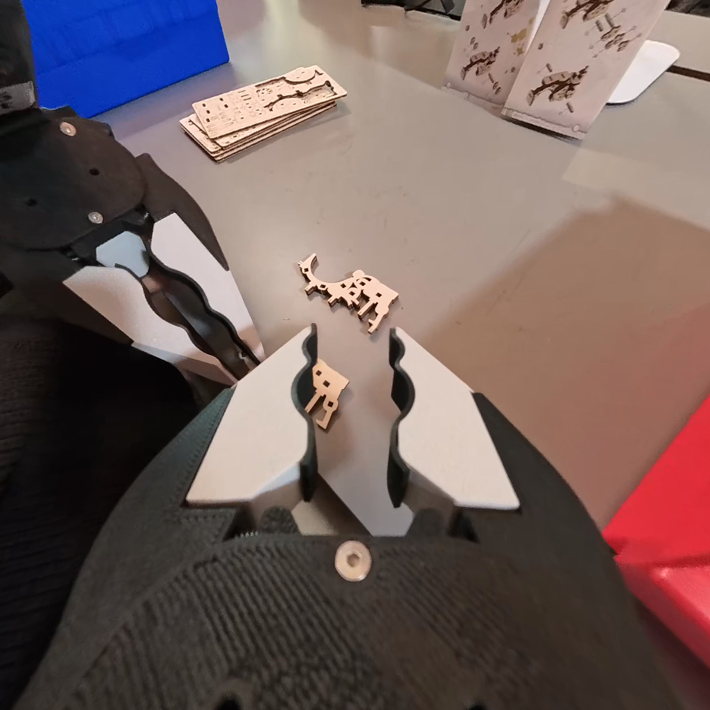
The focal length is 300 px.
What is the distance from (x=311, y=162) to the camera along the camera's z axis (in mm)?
313

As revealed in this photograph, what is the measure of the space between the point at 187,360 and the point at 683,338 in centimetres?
31.3

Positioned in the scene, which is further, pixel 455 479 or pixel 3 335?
pixel 3 335

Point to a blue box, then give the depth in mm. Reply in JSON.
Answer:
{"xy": [122, 38], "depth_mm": 356}

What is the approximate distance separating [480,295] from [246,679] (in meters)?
0.23

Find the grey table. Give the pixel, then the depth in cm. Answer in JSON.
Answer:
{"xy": [461, 192], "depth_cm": 27.6}

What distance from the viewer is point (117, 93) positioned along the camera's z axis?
0.39m

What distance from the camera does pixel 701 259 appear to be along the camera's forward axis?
0.729 feet

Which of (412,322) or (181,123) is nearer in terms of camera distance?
(412,322)

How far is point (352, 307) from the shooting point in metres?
0.23

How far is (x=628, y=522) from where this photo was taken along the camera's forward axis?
0.14 metres

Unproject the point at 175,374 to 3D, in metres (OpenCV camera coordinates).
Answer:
(-0.144, 0.016, 0.239)

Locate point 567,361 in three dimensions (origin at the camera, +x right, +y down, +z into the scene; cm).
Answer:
(13.8, 0.4, 19.4)

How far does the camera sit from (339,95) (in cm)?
34.4

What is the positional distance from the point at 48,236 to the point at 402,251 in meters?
0.21

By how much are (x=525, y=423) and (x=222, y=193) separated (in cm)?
33.4

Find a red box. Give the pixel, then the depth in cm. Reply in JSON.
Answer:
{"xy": [672, 480], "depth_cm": 13.3}

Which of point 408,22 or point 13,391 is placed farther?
point 408,22

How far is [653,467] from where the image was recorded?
0.16 m

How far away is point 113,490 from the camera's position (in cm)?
16.9
